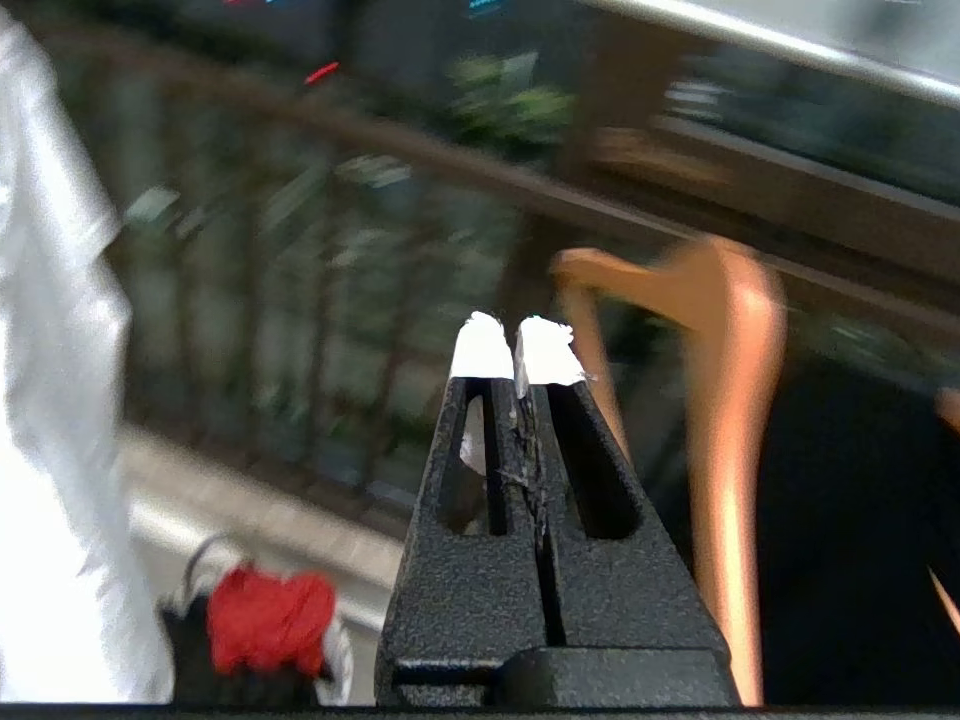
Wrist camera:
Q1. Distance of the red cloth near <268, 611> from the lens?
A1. From where the picture was taken, the red cloth near <268, 611> is about 109.2 cm away.

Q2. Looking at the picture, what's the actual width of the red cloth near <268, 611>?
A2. From the image, the width of the red cloth near <268, 611> is estimated at 19.9 cm.

